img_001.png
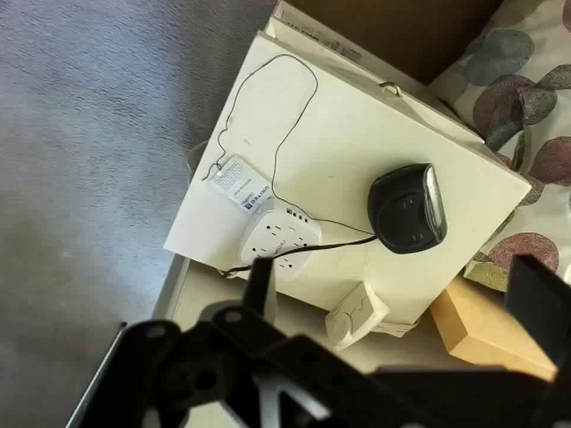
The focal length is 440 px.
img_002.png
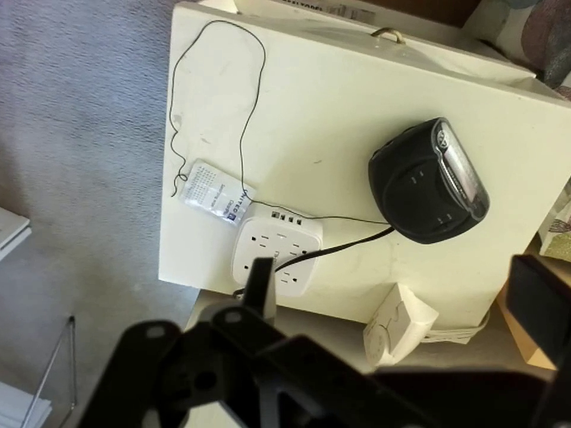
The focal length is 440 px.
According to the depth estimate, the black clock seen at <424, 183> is forty-five centimetres from the camera.
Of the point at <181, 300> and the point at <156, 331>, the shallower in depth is the point at <156, 331>.
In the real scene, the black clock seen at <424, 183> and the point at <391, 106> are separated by nine centimetres, point to point.
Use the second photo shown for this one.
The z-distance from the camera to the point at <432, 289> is fifty-nine centimetres.
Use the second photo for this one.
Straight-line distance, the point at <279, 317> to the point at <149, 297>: one hundred eleven centimetres.
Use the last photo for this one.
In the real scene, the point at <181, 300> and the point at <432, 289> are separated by one hundred nineteen centimetres, point to point.
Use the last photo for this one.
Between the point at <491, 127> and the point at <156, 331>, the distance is forty-five centimetres.
